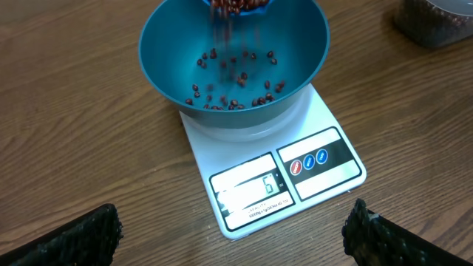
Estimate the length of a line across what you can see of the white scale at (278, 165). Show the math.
Real size: about 14.9 cm
Opposite edges: (203, 178), (340, 127)
Size in the image = sqrt((340 - 203)^2 + (178 - 127)^2) = 146 px
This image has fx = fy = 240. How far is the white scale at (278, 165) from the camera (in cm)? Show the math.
Distance = focal length * real size / size in the image = 240 * 14.9 / 146 = 24.5 cm
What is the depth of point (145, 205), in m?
0.248
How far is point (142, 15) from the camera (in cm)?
39.1
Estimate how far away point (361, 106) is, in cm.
28.0
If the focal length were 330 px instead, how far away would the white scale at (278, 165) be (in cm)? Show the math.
Distance = focal length * real size / size in the image = 330 * 14.9 / 146 = 33.7 cm
